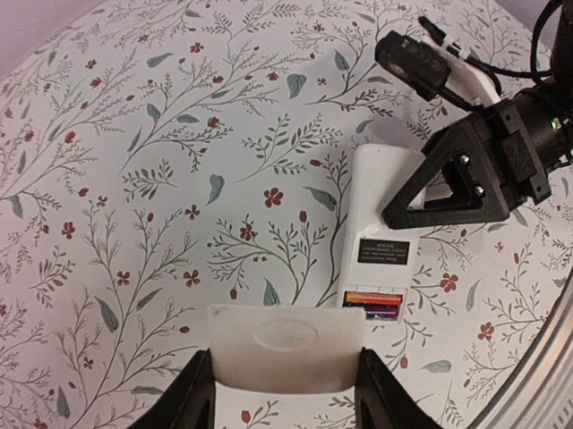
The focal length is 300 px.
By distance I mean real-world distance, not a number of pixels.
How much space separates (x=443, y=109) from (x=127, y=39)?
383mm

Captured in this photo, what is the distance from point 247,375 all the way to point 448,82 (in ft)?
0.697

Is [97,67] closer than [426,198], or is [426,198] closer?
[426,198]

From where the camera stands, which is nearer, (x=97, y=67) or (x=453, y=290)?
(x=453, y=290)

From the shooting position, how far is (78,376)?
20.2 cm

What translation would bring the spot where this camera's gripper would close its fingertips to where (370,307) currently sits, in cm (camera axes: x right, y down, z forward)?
(6.3, 1.9, 11.7)

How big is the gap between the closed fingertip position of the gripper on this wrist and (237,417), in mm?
158

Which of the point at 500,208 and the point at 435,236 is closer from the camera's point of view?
the point at 500,208

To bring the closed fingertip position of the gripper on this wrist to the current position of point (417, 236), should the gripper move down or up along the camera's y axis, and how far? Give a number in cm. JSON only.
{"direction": "up", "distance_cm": 3.4}

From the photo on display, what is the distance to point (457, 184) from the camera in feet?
0.662

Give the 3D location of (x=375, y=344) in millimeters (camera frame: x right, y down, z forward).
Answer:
(72, 106, 218)

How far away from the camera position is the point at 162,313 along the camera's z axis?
22.3 cm

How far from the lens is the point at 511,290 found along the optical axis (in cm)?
22.9

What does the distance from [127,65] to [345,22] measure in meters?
0.263

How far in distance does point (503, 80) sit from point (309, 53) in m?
0.258

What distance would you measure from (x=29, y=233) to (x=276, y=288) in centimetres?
25.8

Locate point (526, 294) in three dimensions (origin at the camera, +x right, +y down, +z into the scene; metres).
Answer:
(0.239, 0.083, 0.227)

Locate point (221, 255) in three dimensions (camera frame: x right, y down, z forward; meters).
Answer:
(-0.049, 0.036, 0.237)

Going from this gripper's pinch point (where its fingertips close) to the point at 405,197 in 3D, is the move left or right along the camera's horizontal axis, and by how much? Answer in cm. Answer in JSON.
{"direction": "right", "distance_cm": 7.5}

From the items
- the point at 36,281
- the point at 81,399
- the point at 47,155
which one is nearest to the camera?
the point at 81,399

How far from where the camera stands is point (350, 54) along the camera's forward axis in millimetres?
301

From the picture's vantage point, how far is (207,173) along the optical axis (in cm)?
25.7

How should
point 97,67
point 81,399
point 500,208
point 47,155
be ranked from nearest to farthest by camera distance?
point 500,208
point 81,399
point 47,155
point 97,67

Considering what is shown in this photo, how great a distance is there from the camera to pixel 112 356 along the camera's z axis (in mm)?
210

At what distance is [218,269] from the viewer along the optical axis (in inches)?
9.21

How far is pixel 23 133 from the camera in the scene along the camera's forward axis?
0.273m

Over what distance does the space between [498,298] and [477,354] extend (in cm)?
5.5
